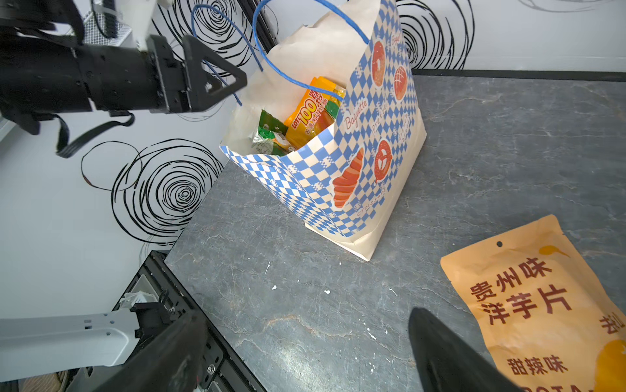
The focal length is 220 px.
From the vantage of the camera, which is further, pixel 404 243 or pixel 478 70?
pixel 478 70

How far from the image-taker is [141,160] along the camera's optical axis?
0.584 m

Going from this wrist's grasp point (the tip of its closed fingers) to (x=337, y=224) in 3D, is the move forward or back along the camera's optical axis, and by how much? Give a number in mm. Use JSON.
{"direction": "forward", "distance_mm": 214}

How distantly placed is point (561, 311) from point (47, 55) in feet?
1.862

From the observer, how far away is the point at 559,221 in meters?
0.317

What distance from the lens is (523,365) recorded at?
26.0 cm

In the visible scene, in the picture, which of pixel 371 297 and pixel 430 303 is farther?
pixel 371 297

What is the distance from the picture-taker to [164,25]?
21.30 inches

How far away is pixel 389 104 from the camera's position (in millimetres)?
297

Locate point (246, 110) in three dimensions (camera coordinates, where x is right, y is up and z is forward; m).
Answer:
(-0.102, 0.136, 0.379)

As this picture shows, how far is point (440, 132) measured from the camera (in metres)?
0.447

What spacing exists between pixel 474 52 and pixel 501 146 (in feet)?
0.740

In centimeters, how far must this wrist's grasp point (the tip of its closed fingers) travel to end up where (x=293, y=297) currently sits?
36.6

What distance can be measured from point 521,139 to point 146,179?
0.847 meters

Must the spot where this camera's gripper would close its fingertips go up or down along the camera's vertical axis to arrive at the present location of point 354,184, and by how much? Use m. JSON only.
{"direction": "up", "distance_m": 0.062}

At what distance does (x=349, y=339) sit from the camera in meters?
0.363

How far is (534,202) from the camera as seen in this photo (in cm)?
33.8

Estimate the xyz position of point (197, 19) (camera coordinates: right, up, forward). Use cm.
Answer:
(-29.1, 44.2, 59.0)

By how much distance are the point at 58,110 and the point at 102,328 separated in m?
0.301

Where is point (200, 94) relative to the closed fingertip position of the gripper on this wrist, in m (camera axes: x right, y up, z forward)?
(-0.111, 0.149, 0.138)

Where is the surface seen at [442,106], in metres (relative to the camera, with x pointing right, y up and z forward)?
(0.293, 0.177, 0.470)

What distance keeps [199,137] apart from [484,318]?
759 mm

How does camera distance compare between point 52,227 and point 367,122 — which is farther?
point 52,227

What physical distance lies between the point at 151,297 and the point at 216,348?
0.275 m

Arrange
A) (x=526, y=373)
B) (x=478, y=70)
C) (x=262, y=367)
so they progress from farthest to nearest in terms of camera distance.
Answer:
(x=478, y=70)
(x=262, y=367)
(x=526, y=373)

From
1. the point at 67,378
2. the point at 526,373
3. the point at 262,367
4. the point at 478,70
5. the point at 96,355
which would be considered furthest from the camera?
the point at 67,378

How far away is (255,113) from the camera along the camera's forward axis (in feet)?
1.299
